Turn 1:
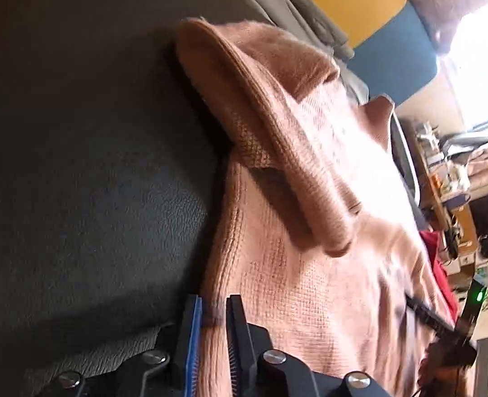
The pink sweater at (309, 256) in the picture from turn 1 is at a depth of 18.6 cm.
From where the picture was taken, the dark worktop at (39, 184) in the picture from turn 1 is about 10.5 cm away.
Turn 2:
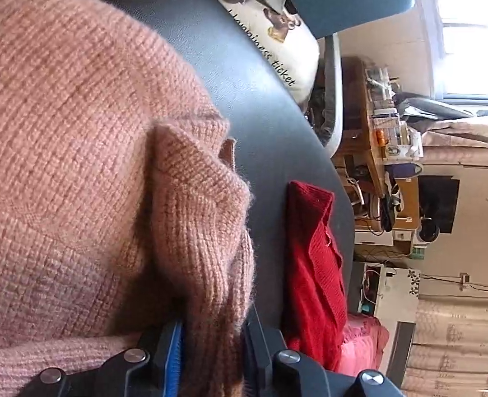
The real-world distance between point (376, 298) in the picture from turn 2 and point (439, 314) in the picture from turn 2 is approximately 78.2 cm.
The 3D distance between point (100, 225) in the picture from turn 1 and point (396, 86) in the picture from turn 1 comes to 125.6 cm.
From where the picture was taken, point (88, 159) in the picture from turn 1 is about 12.9 cm away.
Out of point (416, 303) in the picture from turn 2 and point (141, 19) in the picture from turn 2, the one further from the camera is point (416, 303) in the picture from turn 2.
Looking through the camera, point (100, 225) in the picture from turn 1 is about 12.1 cm away.
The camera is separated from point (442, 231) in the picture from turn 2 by 227.2 cm.
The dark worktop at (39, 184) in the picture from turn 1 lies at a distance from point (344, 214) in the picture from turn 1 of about 17.9 cm.
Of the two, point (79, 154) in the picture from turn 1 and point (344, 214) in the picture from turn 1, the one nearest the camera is point (79, 154) in the picture from turn 1.
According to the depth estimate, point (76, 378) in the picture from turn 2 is 5.6 cm from the camera.
